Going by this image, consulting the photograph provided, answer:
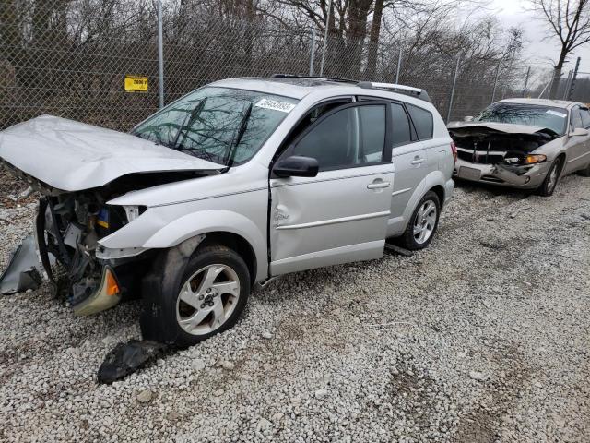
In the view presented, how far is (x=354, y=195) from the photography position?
146 inches

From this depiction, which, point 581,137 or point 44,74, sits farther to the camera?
point 581,137

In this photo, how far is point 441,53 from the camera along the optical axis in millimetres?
12500

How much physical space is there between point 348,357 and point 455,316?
3.94 ft

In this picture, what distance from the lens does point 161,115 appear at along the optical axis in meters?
4.14

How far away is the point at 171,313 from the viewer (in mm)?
2805

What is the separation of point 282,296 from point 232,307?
2.41 feet

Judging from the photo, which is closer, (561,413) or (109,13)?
(561,413)

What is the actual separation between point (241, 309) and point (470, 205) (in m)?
5.30

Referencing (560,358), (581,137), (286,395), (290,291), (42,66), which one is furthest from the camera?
(581,137)

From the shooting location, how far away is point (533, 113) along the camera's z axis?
28.0 ft

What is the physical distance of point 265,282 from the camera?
11.4 ft

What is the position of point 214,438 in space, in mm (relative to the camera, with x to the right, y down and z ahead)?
(-419, 1127, 2389)

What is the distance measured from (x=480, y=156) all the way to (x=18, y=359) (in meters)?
7.33

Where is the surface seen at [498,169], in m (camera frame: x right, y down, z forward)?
(3.40, -0.87, 7.69)

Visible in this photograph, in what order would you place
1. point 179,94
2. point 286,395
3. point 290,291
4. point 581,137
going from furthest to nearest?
point 581,137 > point 179,94 > point 290,291 > point 286,395

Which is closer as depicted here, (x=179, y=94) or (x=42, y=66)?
(x=42, y=66)

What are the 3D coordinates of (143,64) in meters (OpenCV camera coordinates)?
(-2.08, -2.16, 6.32)

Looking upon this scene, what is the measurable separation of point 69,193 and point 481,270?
3.94 m

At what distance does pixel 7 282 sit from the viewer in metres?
3.55

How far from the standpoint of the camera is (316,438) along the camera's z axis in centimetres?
245

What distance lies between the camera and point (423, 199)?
4.91m

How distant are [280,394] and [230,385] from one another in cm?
31
